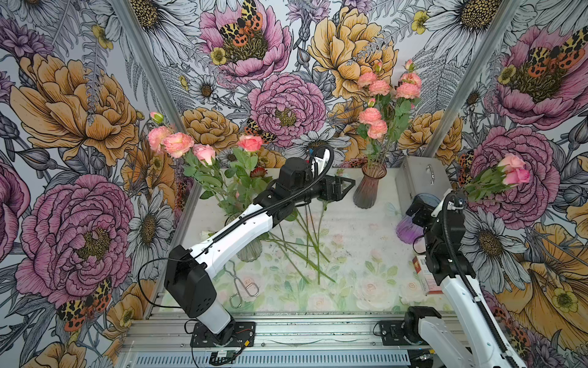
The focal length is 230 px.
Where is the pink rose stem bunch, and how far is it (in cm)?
(198, 159), 66.5 cm
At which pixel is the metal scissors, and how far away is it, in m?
(235, 301), 0.825 m
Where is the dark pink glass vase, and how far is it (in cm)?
(363, 196), 102.6 cm
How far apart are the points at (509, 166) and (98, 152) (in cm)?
115.0
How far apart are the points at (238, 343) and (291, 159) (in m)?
0.60
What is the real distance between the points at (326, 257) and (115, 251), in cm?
70.5
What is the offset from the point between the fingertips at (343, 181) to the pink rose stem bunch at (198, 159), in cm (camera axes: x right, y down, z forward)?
-42.4, -6.0, -4.9
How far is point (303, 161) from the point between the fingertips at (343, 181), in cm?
18.7
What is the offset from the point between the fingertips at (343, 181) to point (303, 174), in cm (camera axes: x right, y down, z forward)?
-12.6, -1.1, -14.5
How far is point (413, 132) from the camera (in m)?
1.10
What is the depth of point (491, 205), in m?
0.82
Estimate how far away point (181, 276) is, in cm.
47.5
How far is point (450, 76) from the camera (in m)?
0.91
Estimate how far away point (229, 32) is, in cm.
79.9
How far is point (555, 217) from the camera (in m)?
0.61
